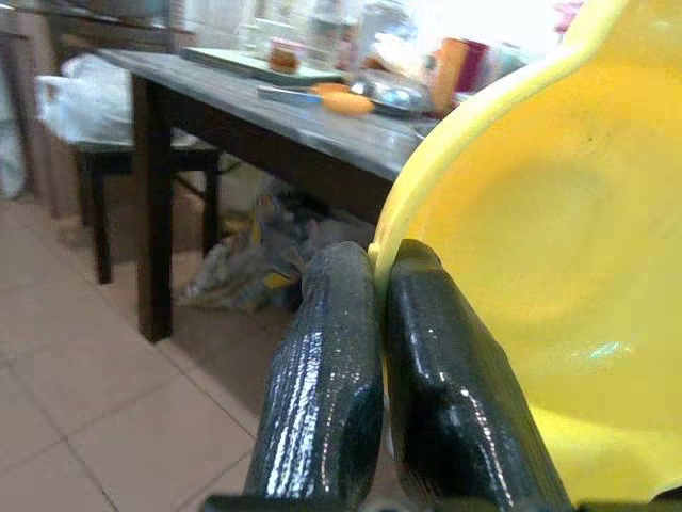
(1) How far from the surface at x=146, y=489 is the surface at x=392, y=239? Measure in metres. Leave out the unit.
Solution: 0.959
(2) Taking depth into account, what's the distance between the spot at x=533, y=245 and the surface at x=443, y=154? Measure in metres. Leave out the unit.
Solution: 0.076
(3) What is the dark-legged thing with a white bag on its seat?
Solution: A chair
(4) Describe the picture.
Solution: A gripper with two black fingers holds the rim of a yellow container in a tiled room, near a cluttered table and a chair.
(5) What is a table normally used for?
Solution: It is used for putting things on, such as food or dishes.
